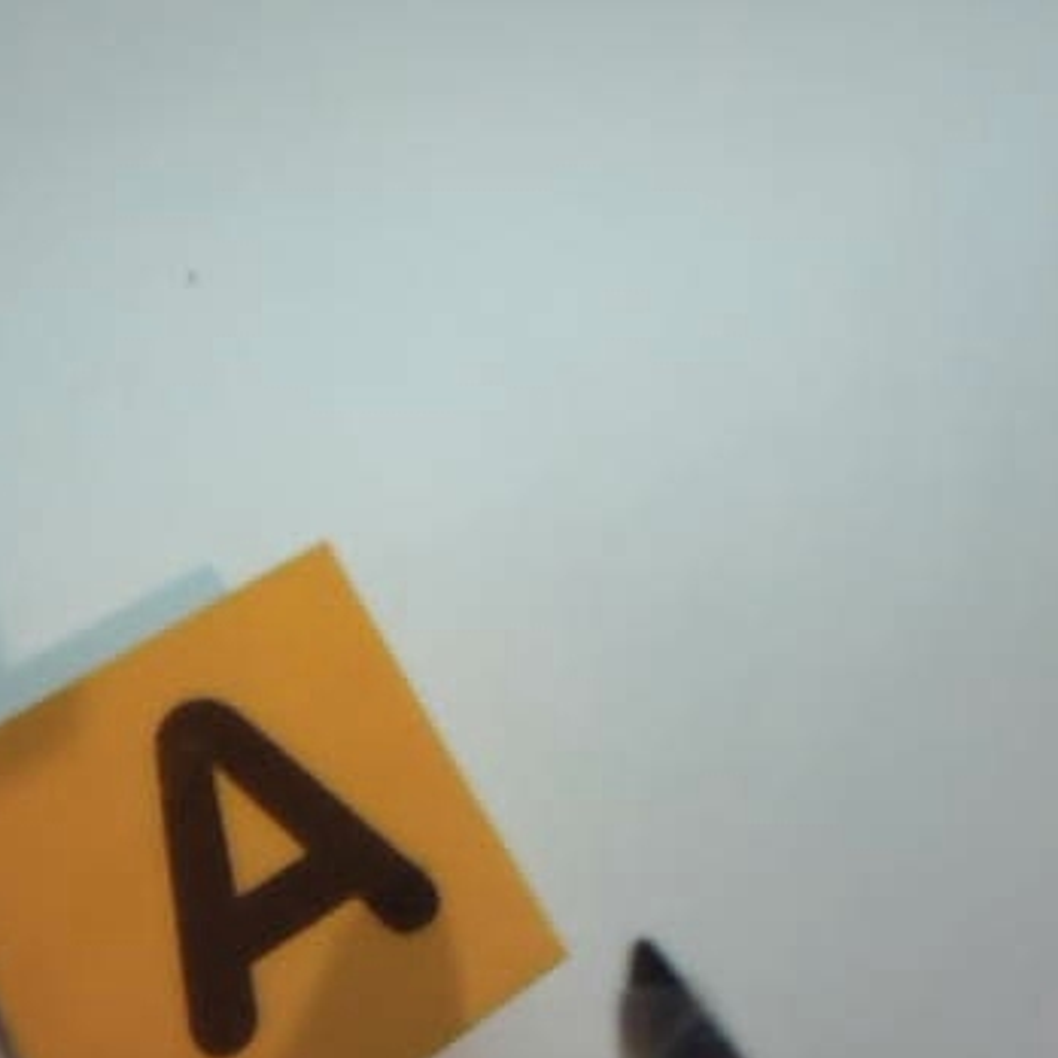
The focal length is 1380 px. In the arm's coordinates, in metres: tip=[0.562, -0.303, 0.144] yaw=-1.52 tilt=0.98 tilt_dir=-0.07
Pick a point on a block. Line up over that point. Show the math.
Block: at (226, 877)
Going straight down, the gripper lands at: (257, 1024)
Gap right in the picture ≈ -0.004 m
Gap up in the picture ≈ 0.012 m
Picture right, in the arm's axes = (cos(yaw), sin(yaw)) = (cos(-1.52), sin(-1.52)) = (0.051, -0.999)
Picture up, in the arm's axes = (-sin(yaw), cos(yaw)) = (0.999, 0.051)
Move = gap right · picture right + gap up · picture up = -0.004 · (0.051, -0.999) + 0.012 · (0.999, 0.051) = (0.012, 0.005) m
New position = tip + move = (0.562, -0.303) + (0.012, 0.005) = (0.574, -0.298) m
Distance to move = √(0.012² + 0.005²) = 0.013 m
Lined up before the move (within 0.02 m)? 0.013 < 0.02, so yes
